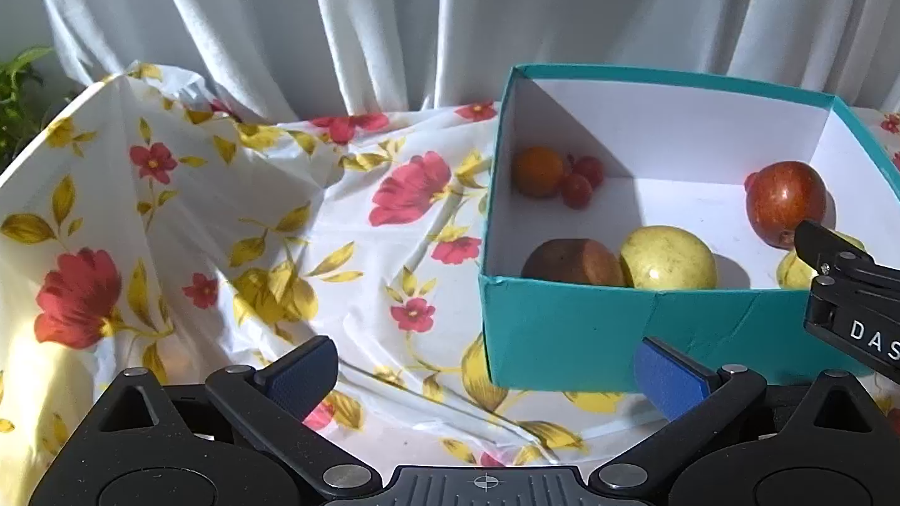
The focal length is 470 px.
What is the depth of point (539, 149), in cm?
37.8
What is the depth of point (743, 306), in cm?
19.0
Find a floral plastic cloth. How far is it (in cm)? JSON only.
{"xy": [245, 214], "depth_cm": 36.1}
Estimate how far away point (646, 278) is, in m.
0.273
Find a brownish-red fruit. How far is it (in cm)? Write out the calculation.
Position in the image: (571, 262)
Edge pixels: (528, 257), (620, 264)
Apparent size = sqrt((620 - 528)**2 + (264 - 257)**2) = 92 px
Physical size ~ 5.6 cm
Depth = focal length * physical size / apparent size = 470 * 5.6 / 92 = 28.6 cm
